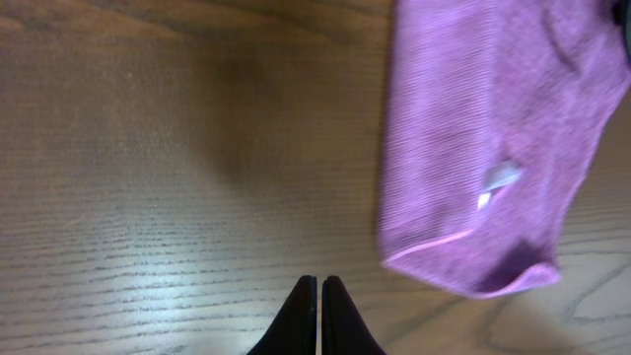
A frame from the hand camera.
Ignoring sideways offset, the purple cloth at <509, 84> is ahead of the fingertips along the gripper's axis by 173 millimeters.
Lining up the fingers on the purple cloth at <509, 84> means moving them 142 millimeters to the right and 30 millimeters up.
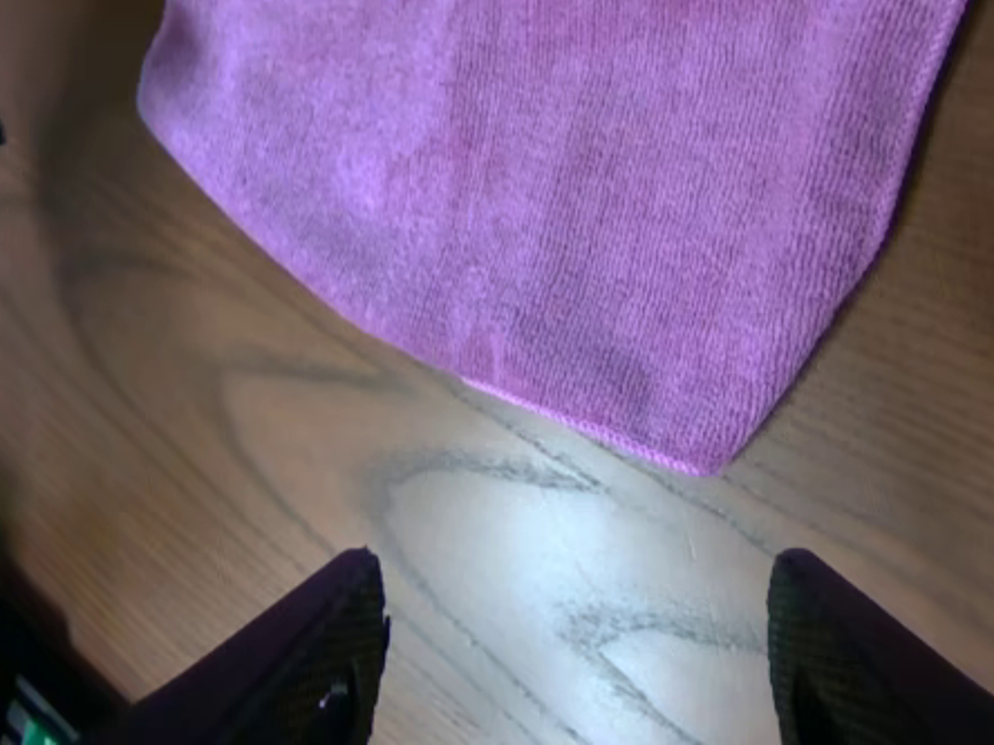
Ignoring sideways offset, the purple cloth at <554, 142> is ahead of the fingertips along the gripper's axis by 165 millimeters.
Lining up the fingers on the purple cloth at <554, 142> means moving them 6 millimeters to the left and 32 millimeters up.
